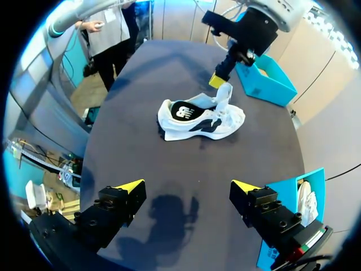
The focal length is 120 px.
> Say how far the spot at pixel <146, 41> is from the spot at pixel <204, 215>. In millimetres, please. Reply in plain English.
The Euclidean distance from the spot at pixel <146, 41> to the spot at pixel <204, 215> measures 1152 mm.
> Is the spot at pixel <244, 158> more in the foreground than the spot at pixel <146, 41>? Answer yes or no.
Yes
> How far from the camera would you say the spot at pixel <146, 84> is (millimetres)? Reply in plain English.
The distance between the lens and the spot at pixel <146, 84> is 451 mm.
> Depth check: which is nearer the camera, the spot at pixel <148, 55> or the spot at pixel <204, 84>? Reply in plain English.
For the spot at pixel <148, 55> versus the spot at pixel <204, 84>, closer to the camera is the spot at pixel <204, 84>.
